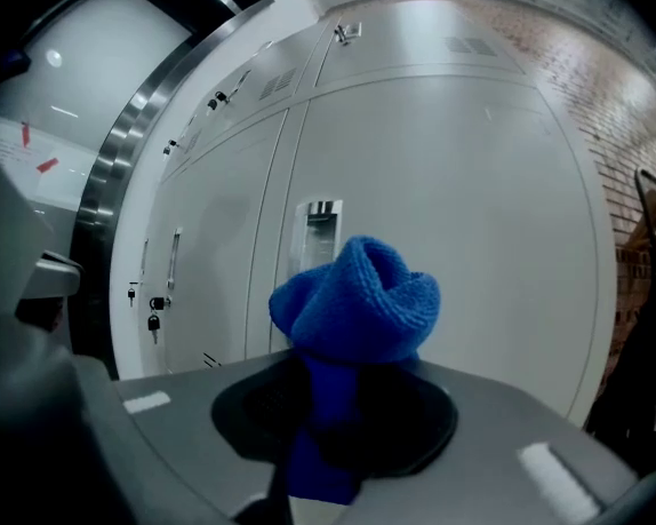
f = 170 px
In this image, the depth of point <263, 106> is roughly 20.5cm.
In this image, the depth of point <191, 158> is roughly 30.0cm.
In this image, the depth of point <314, 138> is roughly 14.7cm.
